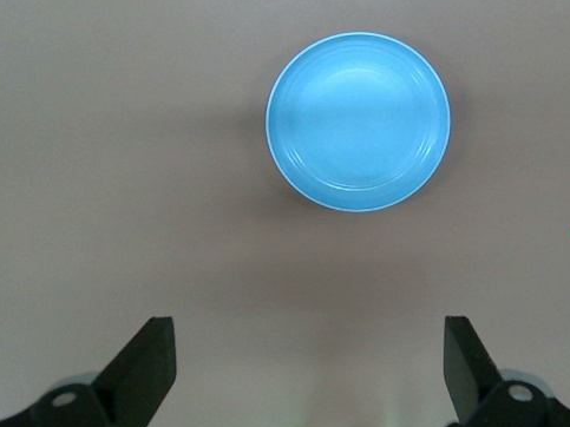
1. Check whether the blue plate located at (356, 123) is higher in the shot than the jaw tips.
yes
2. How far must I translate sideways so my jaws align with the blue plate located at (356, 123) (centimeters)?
2.9 centimeters to the right
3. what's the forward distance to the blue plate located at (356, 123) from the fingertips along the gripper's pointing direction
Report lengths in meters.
0.355 meters
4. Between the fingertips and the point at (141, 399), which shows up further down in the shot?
the point at (141, 399)
